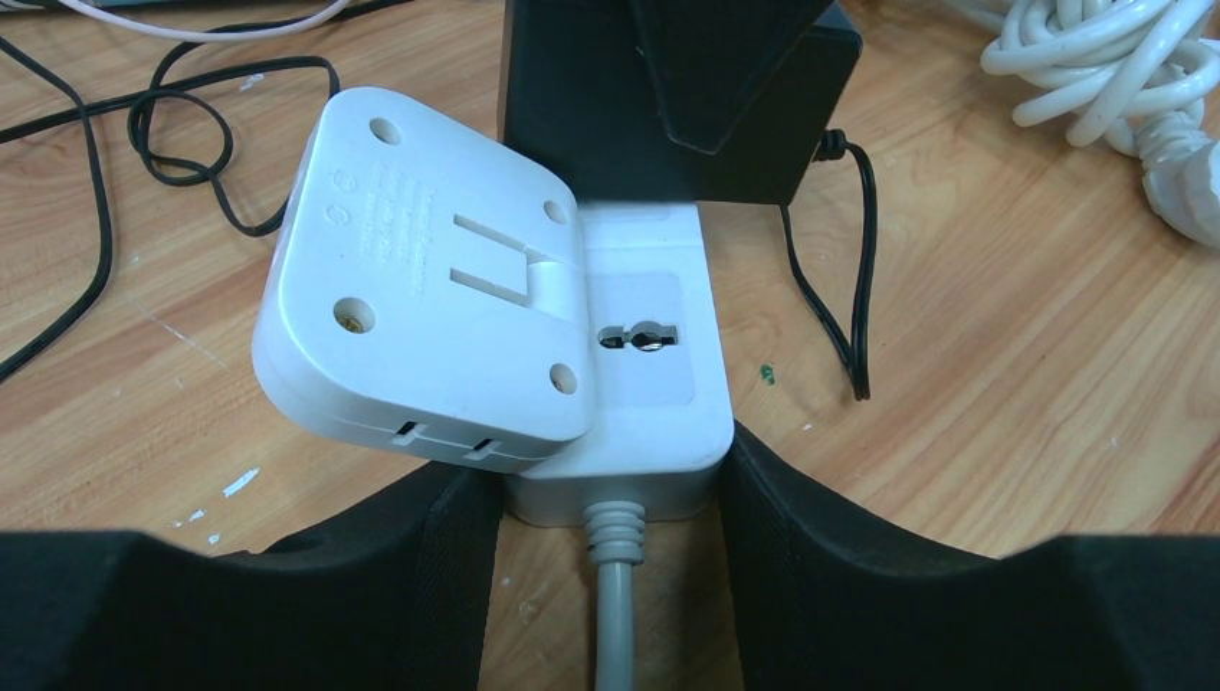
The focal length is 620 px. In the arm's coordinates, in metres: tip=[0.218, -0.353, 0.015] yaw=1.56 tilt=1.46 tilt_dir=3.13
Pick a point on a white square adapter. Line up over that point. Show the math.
White square adapter: pixel (489, 334)
Spot straight below the gripper: (618, 429)
Offset right in the picture ≈ -0.023 m
Offset up in the picture ≈ -0.009 m, after correcting for the viewing angle (in raw pixels, the point is above the landing spot)
Picture right, in the arm's axes = (cos(yaw), sin(yaw)) = (cos(1.56), sin(1.56)) = (0.011, 1.000)
Picture up, in the arm's axes = (-sin(yaw), cos(yaw)) = (-1.000, 0.011)
Move = offset right × picture right + offset up × picture up = -0.023 × (0.011, 1.000) + (-0.009) × (-1.000, 0.011) = (0.009, -0.023) m
Goal = tip + move = (0.218, -0.353) + (0.009, -0.023) = (0.227, -0.376) m
Distance to move = √(0.009² + (-0.023)²) = 0.025 m
Lined up already (within 0.02 m)? 0.025 ≥ 0.02, so no
